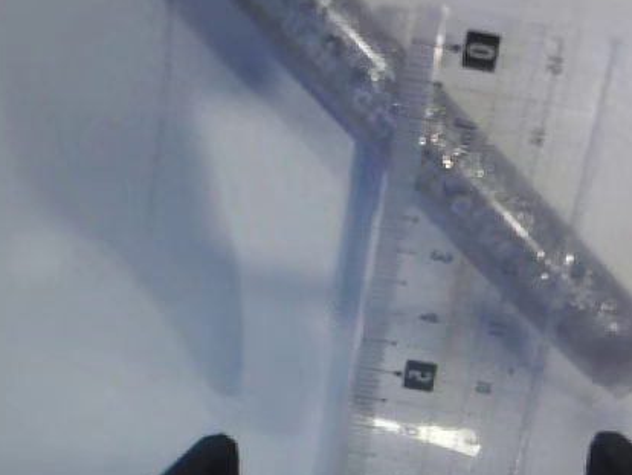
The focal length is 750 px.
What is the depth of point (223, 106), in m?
0.12
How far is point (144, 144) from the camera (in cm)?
12.3
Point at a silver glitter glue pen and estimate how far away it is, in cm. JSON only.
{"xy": [347, 60], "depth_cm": 10.9}
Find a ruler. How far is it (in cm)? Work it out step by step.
Position in the image: (449, 358)
Edges: (359, 341), (540, 369)
Span in pixels = sqrt((540 - 359)^2 + (369 - 341)^2) = 183 px
Real span: about 3.2 cm
Depth = focal length * real span / span in pixels = 750 * 3.2 / 183 = 13.1 cm
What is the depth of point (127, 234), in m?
0.13
